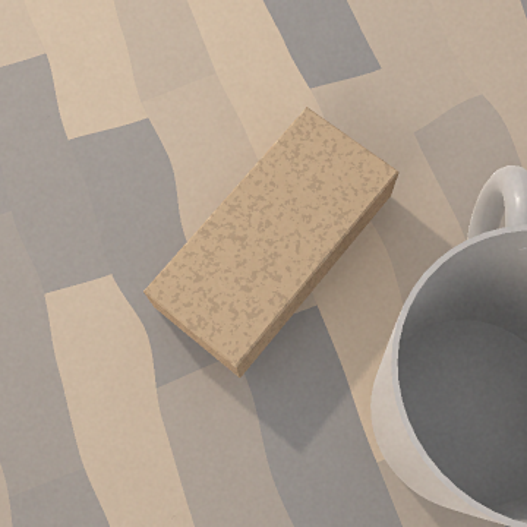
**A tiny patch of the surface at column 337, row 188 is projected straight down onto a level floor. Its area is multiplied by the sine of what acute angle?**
90 degrees

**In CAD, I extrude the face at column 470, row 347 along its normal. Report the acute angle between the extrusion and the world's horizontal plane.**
90 degrees

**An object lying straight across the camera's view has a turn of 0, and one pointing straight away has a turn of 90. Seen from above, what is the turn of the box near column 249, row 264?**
51 degrees

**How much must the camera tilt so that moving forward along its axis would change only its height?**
17 degrees

